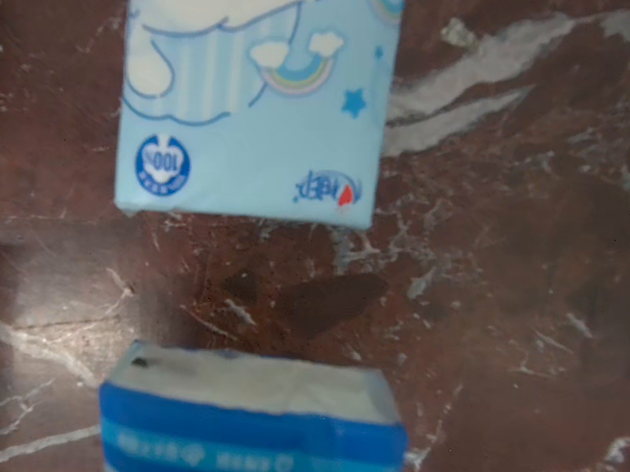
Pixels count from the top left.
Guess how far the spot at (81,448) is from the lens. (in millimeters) Around 114 mm
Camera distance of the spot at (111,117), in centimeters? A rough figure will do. Around 10 cm
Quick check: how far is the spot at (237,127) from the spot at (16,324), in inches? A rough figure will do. Around 3 in
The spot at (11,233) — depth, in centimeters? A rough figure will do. Around 10 cm
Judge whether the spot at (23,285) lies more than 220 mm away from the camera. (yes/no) No
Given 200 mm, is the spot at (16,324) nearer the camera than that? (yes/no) Yes
